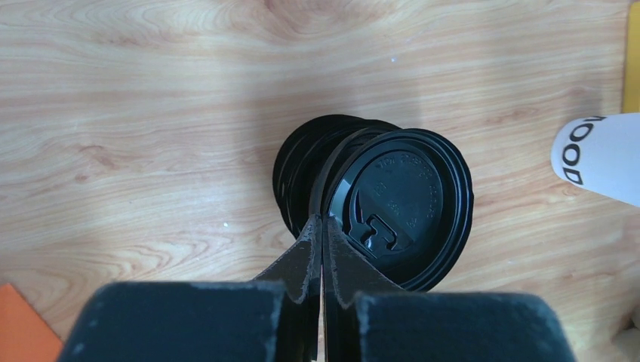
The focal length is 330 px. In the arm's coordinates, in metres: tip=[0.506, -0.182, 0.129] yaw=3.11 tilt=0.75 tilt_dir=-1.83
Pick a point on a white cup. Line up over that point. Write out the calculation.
White cup: at (596, 143)
Going straight down, the gripper lands at: (304, 198)
Offset right in the image ≈ 0.240 m
Offset up in the image ≈ 0.036 m
Image right, in the arm's axes = (cos(yaw), sin(yaw)) = (cos(3.11), sin(3.11)) = (-1.000, 0.032)
Image up, in the arm's axes = (-sin(yaw), cos(yaw)) = (-0.032, -1.000)
Move = offset right × image right + offset up × image up = 0.240 × (-1.000, 0.032) + 0.036 × (-0.032, -1.000) = (-0.241, -0.028) m
Goal = tip + move = (0.506, -0.182) + (-0.241, -0.028) = (0.265, -0.210) m
Distance to move = √((-0.241)² + (-0.028)²) = 0.243 m
Lined up to begin with (within 0.02 m)? 0.243 ≥ 0.02, so no
